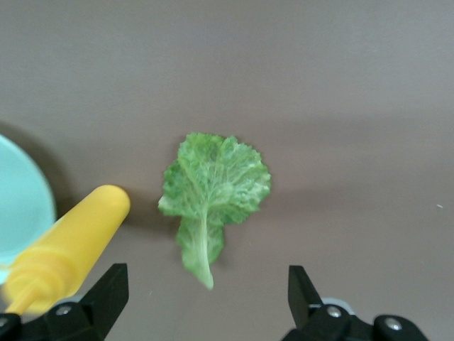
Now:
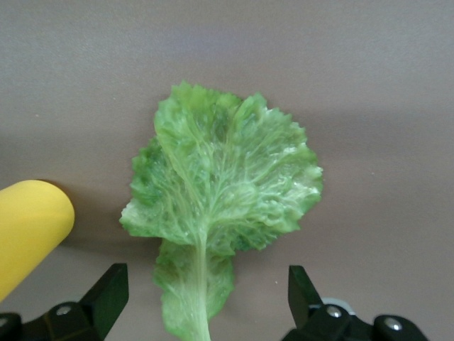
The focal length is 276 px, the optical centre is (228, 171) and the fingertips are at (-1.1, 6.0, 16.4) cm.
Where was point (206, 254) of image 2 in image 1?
[207, 224]
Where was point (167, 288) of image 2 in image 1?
[185, 244]
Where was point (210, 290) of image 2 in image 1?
[209, 246]
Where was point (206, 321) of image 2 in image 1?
[207, 262]
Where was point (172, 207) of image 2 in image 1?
[187, 198]
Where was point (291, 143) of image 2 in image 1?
[252, 161]
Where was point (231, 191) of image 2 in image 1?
[219, 188]
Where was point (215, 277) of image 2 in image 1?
[212, 238]
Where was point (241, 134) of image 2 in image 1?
[224, 158]
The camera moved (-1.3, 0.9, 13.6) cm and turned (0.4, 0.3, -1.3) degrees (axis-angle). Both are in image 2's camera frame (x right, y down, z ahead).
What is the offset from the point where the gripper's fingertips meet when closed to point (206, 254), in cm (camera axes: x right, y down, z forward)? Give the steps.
Same point in image 1: (207, 224)
Lens distortion: small
With the camera's turn undone = (207, 224) rotated by (-0.4, -0.3, 1.3) degrees = (204, 226)
Shift in y = 226 − 254 = -28 px
Pixels from centre = 226 − 171 = 55 px
Depth = (focal length × move down − pixels from centre × move ahead) / shift = (276 × 0.9 − 55 × 13.6) / (-28) = (248.4 − 748) / (-28) = -499.6 / (-28) = 17.8 cm
Right of the camera = (x − centre x) × depth / focal length = (206 − 228) × 17.8 / 276 = -1.4 cm
Down from the camera = (y − centre y) × depth / focal length = (254 − 171) × 17.8 / 276 = 5.4 cm
Offset = (right, down, depth) − fingertips = (-1.4, 5.4, 17.8) − (-1.1, 6.0, 16.4) = (-0.3, -0.6, 1.4) cm
If I closed now, would that point be between the fingertips? no
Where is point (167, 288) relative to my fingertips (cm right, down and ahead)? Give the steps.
Same point in image 1: (185, 244)
Lens distortion: small
With the camera's turn undone = (185, 244) rotated by (-0.4, -0.3, 1.3) degrees = (182, 245)
Shift in y = 245 − 288 = -43 px
Pixels from centre = 245 − 171 = 74 px
Depth = (focal length × move down − pixels from centre × move ahead) / shift = (276 × 0.9 − 74 × 13.6) / (-43) = (248.4 − 1006.4) / (-43) = -758 / (-43) = 17.6 cm
Right of the camera = (x − centre x) × depth / focal length = (167 − 228) × 17.6 / 276 = -3.9 cm
Down from the camera = (y − centre y) × depth / focal length = (288 − 171) × 17.6 / 276 = 7.5 cm
Offset = (right, down, depth) − fingertips = (-3.9, 7.5, 17.6) − (-1.1, 6.0, 16.4) = (-2.8, 1.5, 1.2) cm
If I closed now, would that point be between the fingertips? maybe
